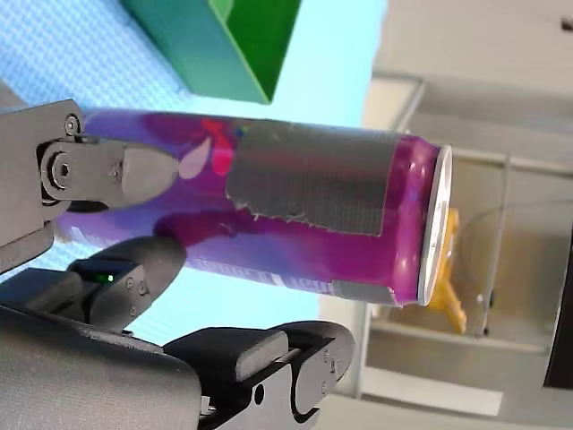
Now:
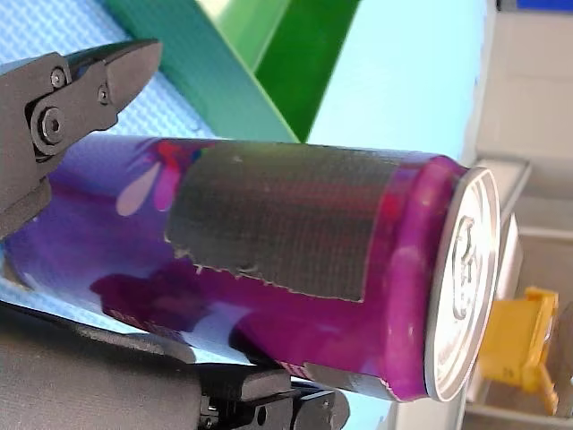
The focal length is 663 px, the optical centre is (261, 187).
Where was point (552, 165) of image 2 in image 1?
[449, 84]
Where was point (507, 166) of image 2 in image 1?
[401, 83]
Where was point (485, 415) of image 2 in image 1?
[390, 331]
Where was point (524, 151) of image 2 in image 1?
[418, 70]
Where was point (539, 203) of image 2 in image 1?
[434, 120]
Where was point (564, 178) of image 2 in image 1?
[461, 97]
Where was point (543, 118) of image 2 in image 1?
[440, 39]
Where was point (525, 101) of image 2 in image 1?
[420, 22]
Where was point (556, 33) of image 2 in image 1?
out of view
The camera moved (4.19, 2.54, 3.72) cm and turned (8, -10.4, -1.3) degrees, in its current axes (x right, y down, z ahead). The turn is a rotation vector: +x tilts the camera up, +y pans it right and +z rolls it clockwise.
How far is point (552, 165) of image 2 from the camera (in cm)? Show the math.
Match in image 1: (449, 84)
Lens distortion: too large to triangulate
Depth ≈ 161.5 cm
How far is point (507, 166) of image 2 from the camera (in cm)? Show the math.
Match in image 1: (401, 83)
Lens distortion: too large to triangulate
Depth ≈ 167.1 cm
